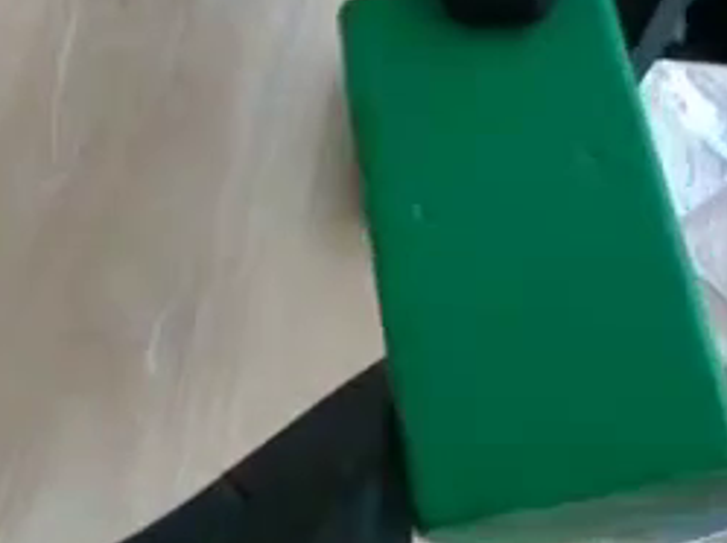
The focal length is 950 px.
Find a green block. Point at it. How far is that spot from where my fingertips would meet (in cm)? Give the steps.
Where the fingertips would meet: pixel (573, 387), depth ≈ 10.9 cm
Green block: pixel (550, 351), depth ≈ 8.4 cm
Ahead = object depth - fingertip depth = 8.4 - 10.9 = -2.5 cm
Right of the fingertips ≈ -0.4 cm
Down from the fingertips ≈ -0.7 cm
Total distance = √(ahead² + right² + down²) = √((-2.5)² + (-0.4)² + (-0.7)²) = 2.6 cm
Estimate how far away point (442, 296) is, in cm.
8.7
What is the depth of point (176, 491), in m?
0.195
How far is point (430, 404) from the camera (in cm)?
8.4
